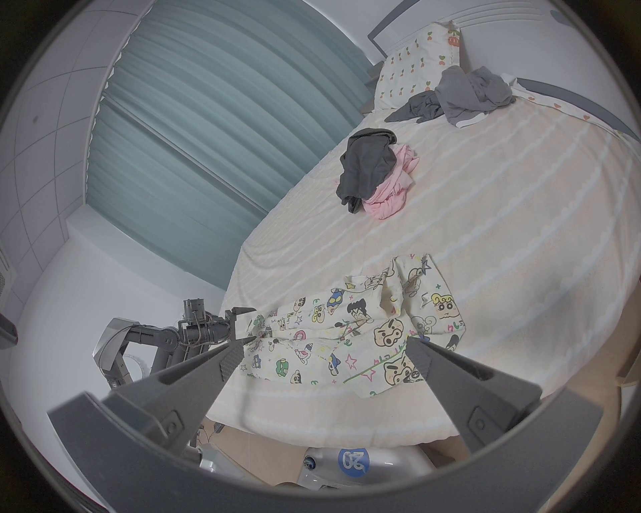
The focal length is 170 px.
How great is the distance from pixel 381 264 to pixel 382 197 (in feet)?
0.546

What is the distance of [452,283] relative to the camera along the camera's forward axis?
0.225m

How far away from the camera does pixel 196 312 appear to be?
15.75 inches

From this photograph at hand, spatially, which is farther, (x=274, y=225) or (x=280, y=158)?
(x=280, y=158)

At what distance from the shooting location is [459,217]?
10.24 inches

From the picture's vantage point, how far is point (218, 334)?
1.432ft

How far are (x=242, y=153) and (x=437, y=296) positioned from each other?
5.691 ft

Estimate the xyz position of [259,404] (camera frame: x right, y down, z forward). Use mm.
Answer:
(-169, 408, 371)

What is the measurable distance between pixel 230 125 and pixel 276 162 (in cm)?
53.2

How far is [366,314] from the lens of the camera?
0.256 metres

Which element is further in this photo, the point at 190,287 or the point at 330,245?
the point at 190,287

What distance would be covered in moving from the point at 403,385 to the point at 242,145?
1.799 metres

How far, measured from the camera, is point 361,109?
1.209 meters

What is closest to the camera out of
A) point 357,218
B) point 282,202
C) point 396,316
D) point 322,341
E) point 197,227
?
point 396,316

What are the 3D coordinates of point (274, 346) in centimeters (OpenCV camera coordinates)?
(-12.3, 24.1, 42.2)

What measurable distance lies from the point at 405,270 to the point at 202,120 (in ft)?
6.110

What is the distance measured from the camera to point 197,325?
1.294 feet

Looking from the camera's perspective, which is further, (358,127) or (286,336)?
(358,127)

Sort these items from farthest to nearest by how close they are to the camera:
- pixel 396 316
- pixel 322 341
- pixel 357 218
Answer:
pixel 357 218 → pixel 322 341 → pixel 396 316

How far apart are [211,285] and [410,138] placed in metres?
2.957

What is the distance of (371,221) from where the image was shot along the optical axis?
436mm

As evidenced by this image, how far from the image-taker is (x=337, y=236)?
0.519 metres

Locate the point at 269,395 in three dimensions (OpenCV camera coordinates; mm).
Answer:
(-133, 364, 366)
